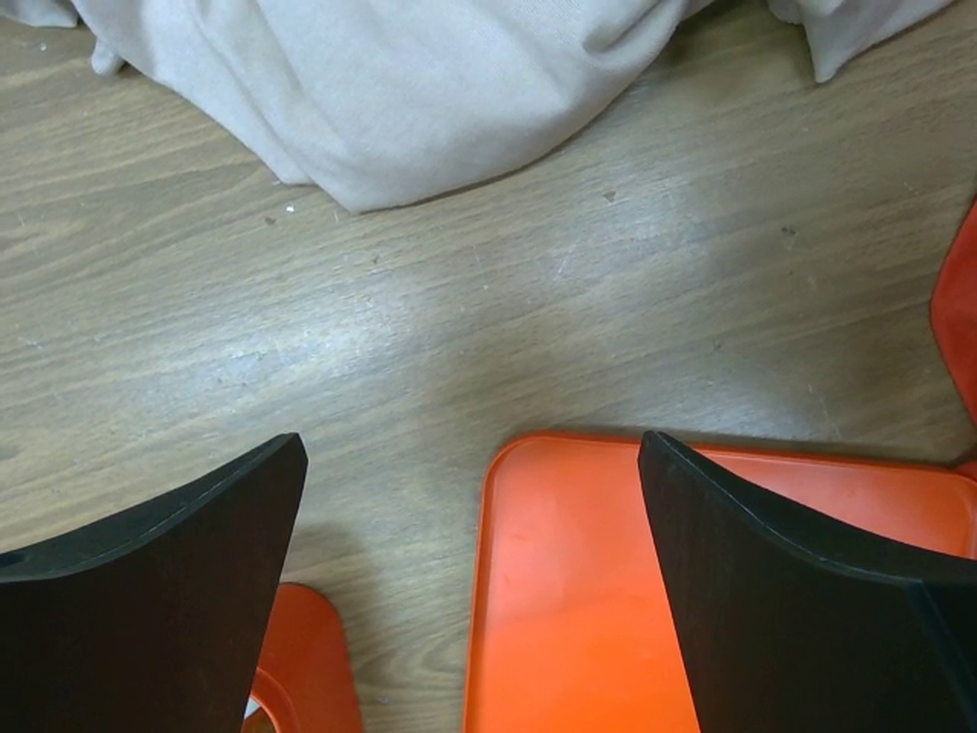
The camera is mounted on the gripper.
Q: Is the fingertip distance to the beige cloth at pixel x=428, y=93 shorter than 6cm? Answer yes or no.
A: No
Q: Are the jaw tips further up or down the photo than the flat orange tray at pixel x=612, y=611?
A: The jaw tips are further up in the photo.
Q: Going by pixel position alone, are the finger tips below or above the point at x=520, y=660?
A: The finger tips appear above the point at x=520, y=660 in the picture.
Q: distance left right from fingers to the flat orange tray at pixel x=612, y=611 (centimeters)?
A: That's 5.4cm to the right.
